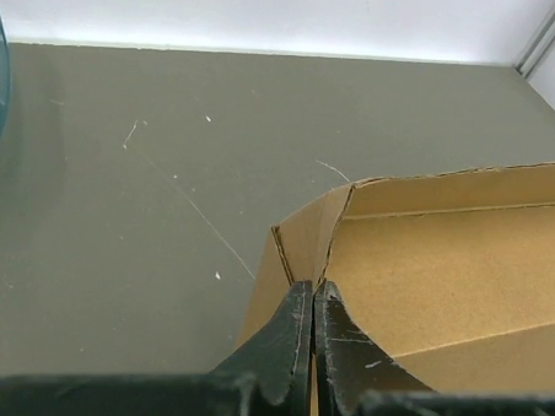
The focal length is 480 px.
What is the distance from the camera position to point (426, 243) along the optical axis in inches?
7.35

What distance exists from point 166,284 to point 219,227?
7.0 cm

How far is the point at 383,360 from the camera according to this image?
0.085 m

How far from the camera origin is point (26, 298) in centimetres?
32.4

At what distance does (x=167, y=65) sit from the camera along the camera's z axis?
534 mm

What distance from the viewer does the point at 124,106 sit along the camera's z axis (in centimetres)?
47.4

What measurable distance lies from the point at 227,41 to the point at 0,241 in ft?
1.215

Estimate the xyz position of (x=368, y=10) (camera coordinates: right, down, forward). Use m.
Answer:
(0.123, -0.263, 0.644)

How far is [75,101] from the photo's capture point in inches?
18.20

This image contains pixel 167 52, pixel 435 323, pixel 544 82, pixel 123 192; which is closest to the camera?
pixel 435 323

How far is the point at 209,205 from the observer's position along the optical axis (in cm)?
41.7

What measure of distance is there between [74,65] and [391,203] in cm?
42.2

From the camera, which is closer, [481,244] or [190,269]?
[481,244]

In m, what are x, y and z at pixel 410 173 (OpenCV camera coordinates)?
(0.146, -0.037, 0.519)

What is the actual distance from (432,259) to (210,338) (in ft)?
0.658

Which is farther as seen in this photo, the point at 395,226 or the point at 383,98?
the point at 383,98

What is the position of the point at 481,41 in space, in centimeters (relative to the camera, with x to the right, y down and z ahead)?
(32.7, -26.7, 75.7)

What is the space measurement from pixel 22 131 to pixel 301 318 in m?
0.392

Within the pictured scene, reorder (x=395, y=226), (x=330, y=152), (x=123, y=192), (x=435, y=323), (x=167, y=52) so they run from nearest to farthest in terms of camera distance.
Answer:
1. (x=435, y=323)
2. (x=395, y=226)
3. (x=123, y=192)
4. (x=330, y=152)
5. (x=167, y=52)

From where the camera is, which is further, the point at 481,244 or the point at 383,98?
the point at 383,98

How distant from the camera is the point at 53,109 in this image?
0.447 metres

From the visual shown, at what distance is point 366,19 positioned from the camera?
2.142 ft

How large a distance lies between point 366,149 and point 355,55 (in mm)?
228
